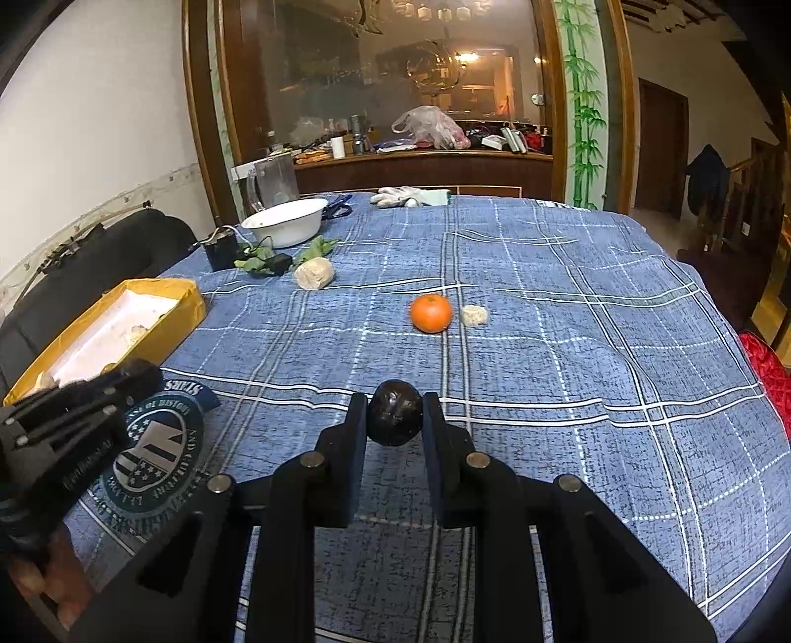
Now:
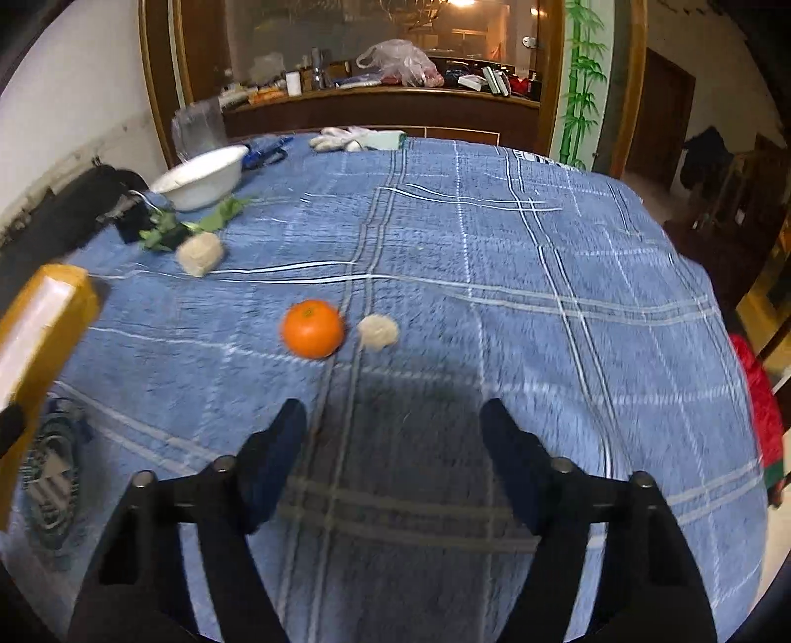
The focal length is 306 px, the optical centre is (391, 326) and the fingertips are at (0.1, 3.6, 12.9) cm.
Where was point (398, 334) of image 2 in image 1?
[486, 317]
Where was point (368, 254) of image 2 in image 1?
[449, 276]
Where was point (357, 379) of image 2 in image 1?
[465, 342]
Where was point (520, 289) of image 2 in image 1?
[557, 291]
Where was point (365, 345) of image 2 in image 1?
[466, 324]
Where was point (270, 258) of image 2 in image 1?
[376, 278]
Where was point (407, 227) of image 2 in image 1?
[473, 258]
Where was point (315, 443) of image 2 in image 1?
[447, 378]
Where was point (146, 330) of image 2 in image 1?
[269, 326]
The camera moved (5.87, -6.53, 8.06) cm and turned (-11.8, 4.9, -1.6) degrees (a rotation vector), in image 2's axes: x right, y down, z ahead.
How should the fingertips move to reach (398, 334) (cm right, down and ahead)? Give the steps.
Match in image 1: (486, 317)
Lens distortion: small
With the camera's turn undone = (486, 317) rotated by (11.8, -4.9, 1.6) degrees = (461, 256)
Parallax in y = 256 - 334 = -78 px
Pixels from centre = 256 - 326 = -70 px
Depth = (focal length * move down - pixels from centre * move ahead) / parallax = (306 * (-6.53) - (-70) * 8.06) / (-78) = (-1998.18 - (-564.2)) / (-78) = -1433.98 / (-78) = 18.4 cm
Right of the camera = (x - centre x) * depth / focal length = (398 - 391) * 18.4 / 306 = 0.4 cm
Down from the camera = (y - centre y) * depth / focal length = (334 - 326) * 18.4 / 306 = 0.5 cm
From the fingertips = (right, down, depth) - fingertips = (0.4, 0.5, 18.4) - (0.1, 3.6, 12.9) = (0.3, -3.1, 5.5) cm
Is that point where the fingertips would close? no
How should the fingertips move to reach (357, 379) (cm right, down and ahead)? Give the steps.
Match in image 1: (465, 342)
Lens distortion: small
With the camera's turn undone = (465, 342) rotated by (11.8, -4.9, 1.6) degrees = (439, 281)
Parallax in y = 281 - 379 = -98 px
Pixels from centre = 281 - 326 = -45 px
Depth = (focal length * move down - pixels from centre * move ahead) / parallax = (306 * (-6.53) - (-45) * 8.06) / (-98) = (-1998.18 - (-362.7)) / (-98) = -1635.48 / (-98) = 16.7 cm
Right of the camera = (x - centre x) * depth / focal length = (357 - 391) * 16.7 / 306 = -1.9 cm
Down from the camera = (y - centre y) * depth / focal length = (379 - 326) * 16.7 / 306 = 2.9 cm
From the fingertips = (right, down, depth) - fingertips = (-1.9, 2.9, 16.7) - (0.1, 3.6, 12.9) = (-2.0, -0.7, 3.8) cm
Is that point where the fingertips would close? no
